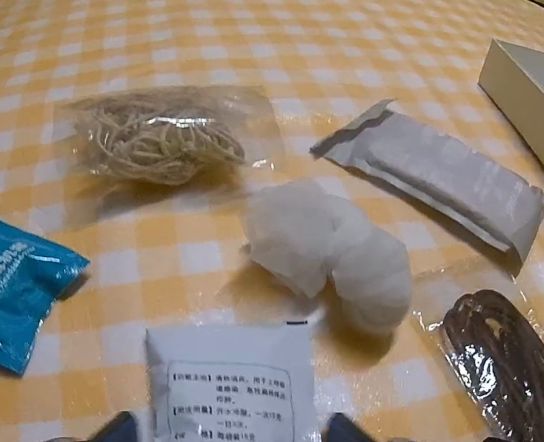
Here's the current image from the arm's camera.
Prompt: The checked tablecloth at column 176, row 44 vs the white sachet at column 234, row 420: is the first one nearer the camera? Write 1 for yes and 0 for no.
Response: 0

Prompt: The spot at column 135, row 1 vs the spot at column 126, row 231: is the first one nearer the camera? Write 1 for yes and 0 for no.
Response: 0

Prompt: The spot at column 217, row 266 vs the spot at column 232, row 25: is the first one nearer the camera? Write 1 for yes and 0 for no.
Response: 1

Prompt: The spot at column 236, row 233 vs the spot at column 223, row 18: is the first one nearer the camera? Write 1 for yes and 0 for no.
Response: 1

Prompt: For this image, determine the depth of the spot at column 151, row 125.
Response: I'd say 21.2cm.

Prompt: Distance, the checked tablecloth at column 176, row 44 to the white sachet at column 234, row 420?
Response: I get 30.1cm.

